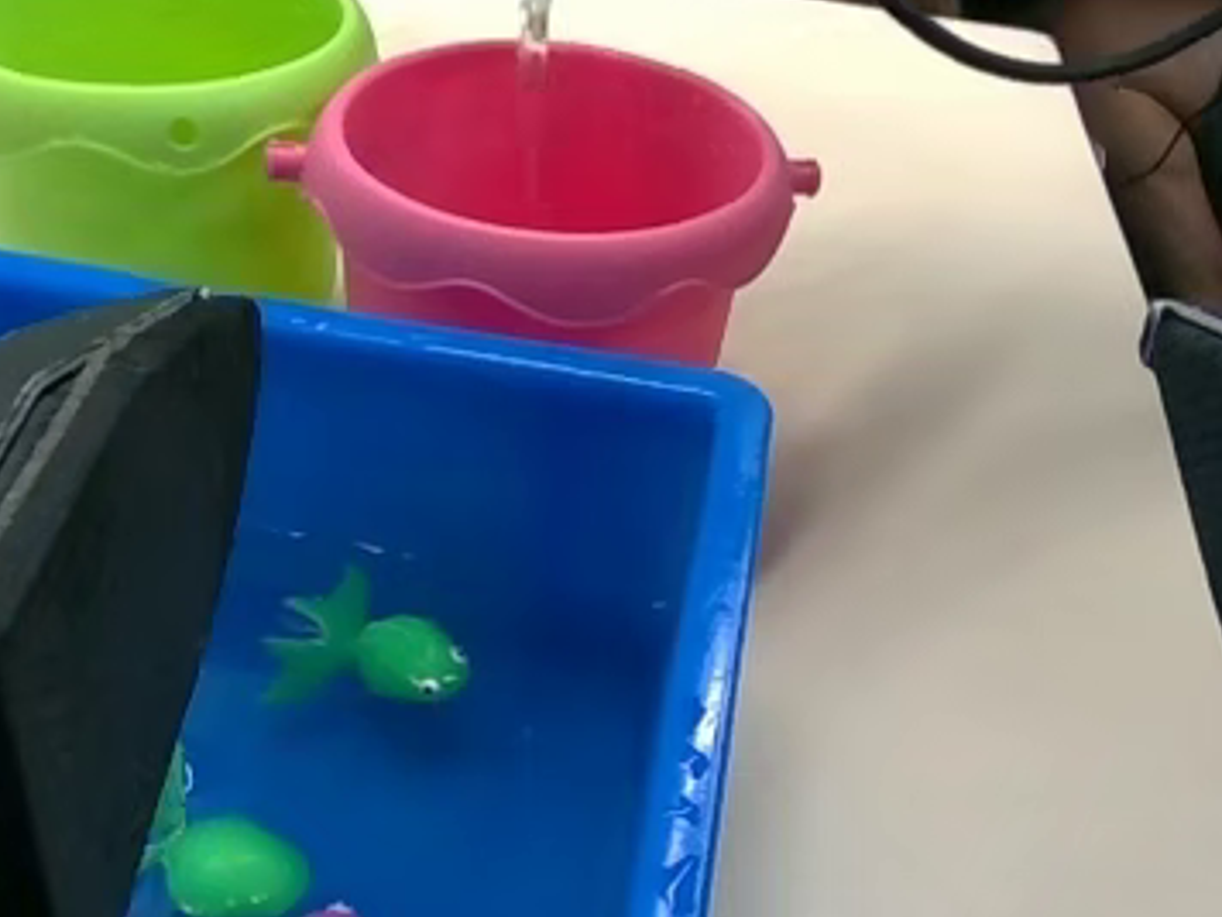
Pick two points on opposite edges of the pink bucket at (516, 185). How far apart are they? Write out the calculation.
Physical size: about 12.1 cm
Edge pixels: (273, 148), (785, 227)
Size in pixels = sqrt((785 - 273)^2 + (227 - 148)^2) = 518 px
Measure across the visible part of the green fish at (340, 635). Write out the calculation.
Physical size: about 3.5 cm
Edge pixels: (279, 635), (447, 635)
Size in pixels = 447 - 279 = 168 px
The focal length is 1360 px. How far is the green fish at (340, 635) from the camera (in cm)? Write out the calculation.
Depth = focal length * physical size / size in pixels = 1360 * 3.5 / 168 = 28.3 cm
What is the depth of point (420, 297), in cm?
28.9
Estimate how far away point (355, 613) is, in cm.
28.2
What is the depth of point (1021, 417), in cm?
39.6
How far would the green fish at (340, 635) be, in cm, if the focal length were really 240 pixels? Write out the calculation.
Depth = focal length * physical size / size in pixels = 240 * 3.5 / 168 = 5.0 cm
